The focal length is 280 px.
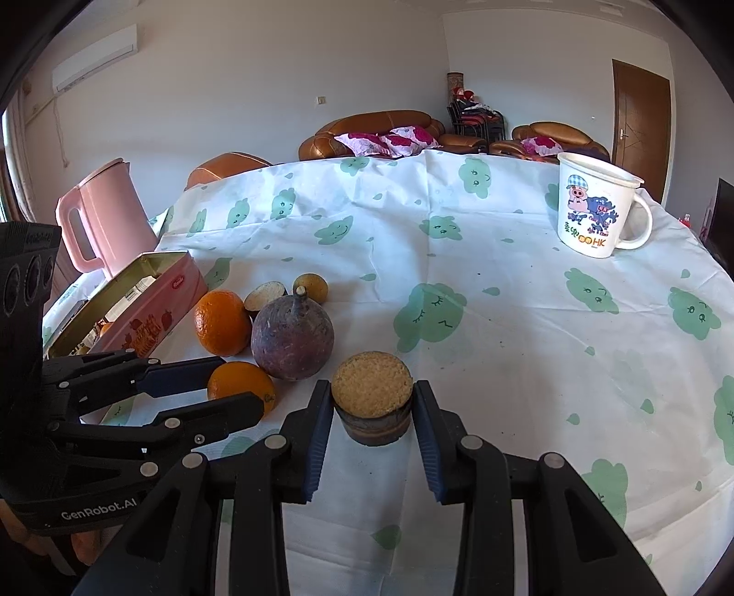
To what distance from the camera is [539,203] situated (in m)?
0.294

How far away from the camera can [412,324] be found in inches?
7.13

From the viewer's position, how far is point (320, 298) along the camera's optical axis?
0.209 meters

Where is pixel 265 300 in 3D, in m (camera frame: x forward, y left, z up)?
(0.183, 0.072, 0.011)

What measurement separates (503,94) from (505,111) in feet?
0.917

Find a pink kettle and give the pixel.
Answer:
[103, 216]

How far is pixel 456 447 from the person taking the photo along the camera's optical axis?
0.075 metres

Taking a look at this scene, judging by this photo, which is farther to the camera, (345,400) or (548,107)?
(548,107)

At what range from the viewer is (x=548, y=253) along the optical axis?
0.235 metres

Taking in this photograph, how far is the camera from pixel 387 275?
9.08 inches

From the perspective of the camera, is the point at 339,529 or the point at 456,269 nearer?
the point at 339,529

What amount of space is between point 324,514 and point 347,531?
1.4 centimetres

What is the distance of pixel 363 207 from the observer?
347 mm

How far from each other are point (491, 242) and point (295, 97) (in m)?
2.853

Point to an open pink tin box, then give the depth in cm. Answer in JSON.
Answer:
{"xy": [151, 300], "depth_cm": 19.8}

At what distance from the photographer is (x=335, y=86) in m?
2.237

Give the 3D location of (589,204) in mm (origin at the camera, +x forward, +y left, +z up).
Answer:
(195, -211, 108)

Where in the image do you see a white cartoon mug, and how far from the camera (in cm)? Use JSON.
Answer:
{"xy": [596, 206], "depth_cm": 19.1}

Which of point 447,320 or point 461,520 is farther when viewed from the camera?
point 447,320

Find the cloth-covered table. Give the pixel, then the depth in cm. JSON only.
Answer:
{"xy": [504, 321], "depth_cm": 17.5}

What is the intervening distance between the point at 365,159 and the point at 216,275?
0.264 metres
